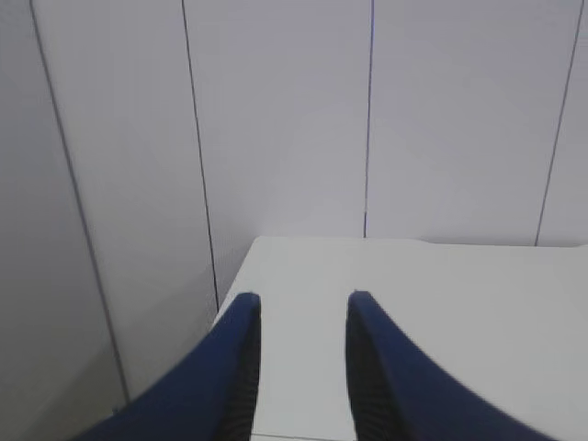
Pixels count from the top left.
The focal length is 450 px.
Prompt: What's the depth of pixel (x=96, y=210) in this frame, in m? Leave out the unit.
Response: 1.189

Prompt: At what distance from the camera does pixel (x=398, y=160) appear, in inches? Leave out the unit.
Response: 41.3

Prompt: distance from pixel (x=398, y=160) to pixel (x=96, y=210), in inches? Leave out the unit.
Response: 30.7

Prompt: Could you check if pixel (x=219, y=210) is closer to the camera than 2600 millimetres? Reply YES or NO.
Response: YES

